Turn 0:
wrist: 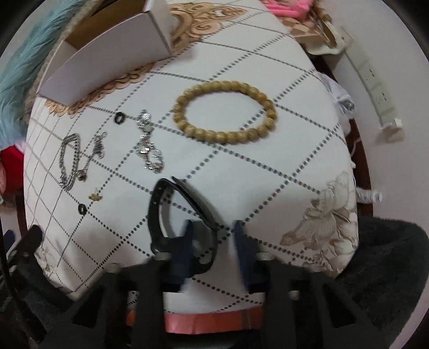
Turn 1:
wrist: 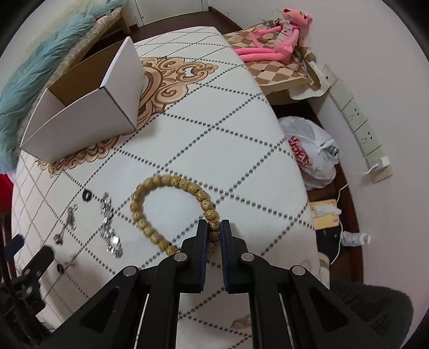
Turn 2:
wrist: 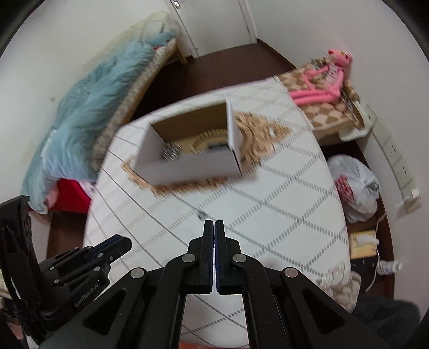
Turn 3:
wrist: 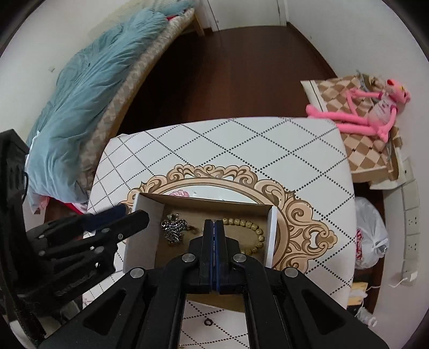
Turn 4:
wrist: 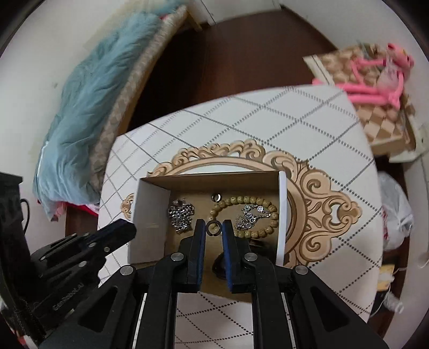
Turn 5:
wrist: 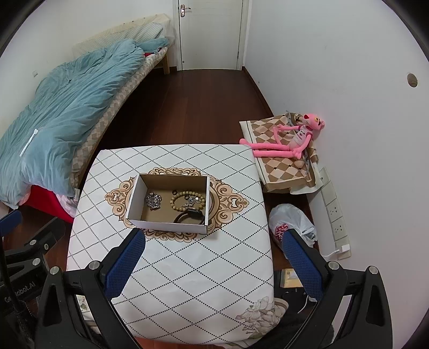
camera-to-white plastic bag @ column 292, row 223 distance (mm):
700
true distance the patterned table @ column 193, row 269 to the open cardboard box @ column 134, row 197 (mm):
215
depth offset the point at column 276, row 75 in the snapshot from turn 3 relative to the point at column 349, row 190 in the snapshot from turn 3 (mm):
699
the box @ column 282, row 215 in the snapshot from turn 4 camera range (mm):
123
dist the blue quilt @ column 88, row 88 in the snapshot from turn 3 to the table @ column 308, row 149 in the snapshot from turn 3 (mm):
692
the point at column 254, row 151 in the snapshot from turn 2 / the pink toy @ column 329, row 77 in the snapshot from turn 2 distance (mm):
626
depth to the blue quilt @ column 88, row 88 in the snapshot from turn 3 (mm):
397
